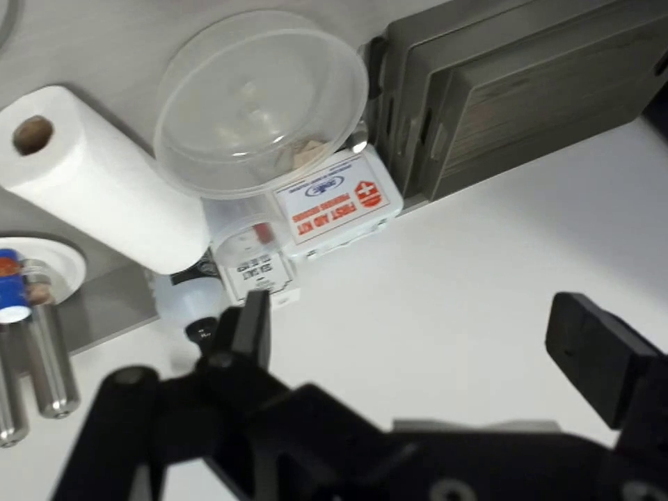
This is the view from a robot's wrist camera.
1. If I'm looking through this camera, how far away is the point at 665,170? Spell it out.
Ninety-four centimetres.
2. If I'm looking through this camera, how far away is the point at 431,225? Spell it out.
Ninety-one centimetres.
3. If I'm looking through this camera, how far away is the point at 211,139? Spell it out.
Sixty-five centimetres.
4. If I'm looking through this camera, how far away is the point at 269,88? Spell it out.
Sixty-two centimetres.
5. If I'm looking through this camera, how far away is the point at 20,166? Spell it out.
Forty-five centimetres.
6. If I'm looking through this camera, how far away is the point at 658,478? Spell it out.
Eight centimetres.
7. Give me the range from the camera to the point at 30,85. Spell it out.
Forty-seven centimetres.
